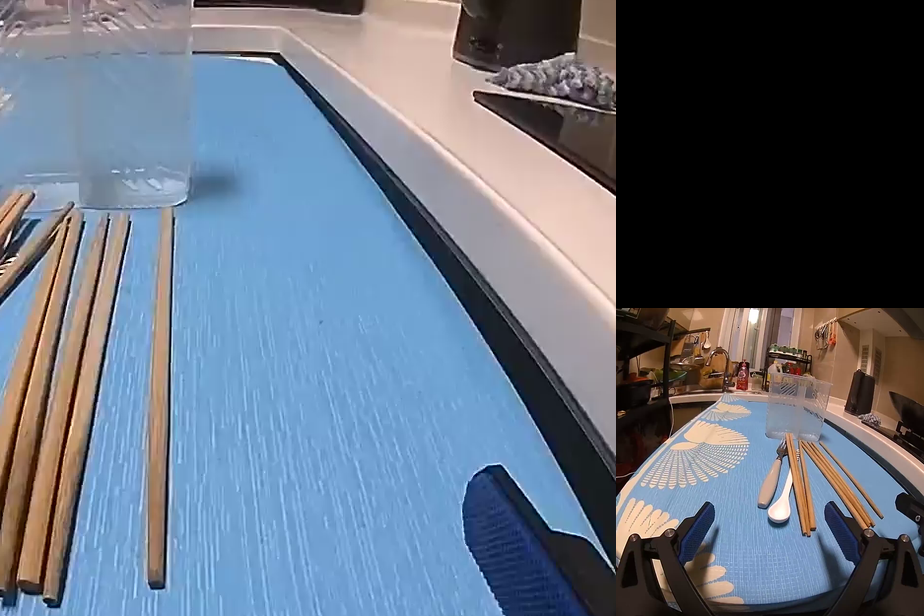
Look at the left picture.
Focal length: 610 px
Relative to the camera, the white counter at (568, 281) sits at a depth of 0.218m.
The distance between the lens and the surface at (337, 90) is 0.524m.
The crumpled rag at (561, 78) sits deeper in the scene than the blue patterned cloth at (323, 409), by 0.333m.
The depth at the surface at (81, 534) is 0.161m.
Between the surface at (265, 588) and the surface at (131, 301), the more distant from the lens is the surface at (131, 301).
The camera sees the surface at (257, 246) at a depth of 0.326m.
